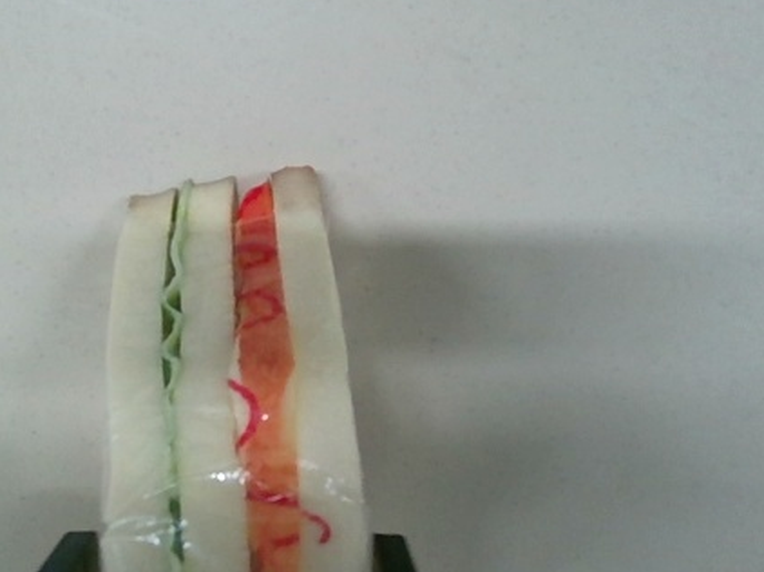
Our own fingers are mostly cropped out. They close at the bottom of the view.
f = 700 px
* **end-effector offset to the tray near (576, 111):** 0.081 m right, 0.104 m up, 0.022 m forward
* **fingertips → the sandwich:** 0.052 m
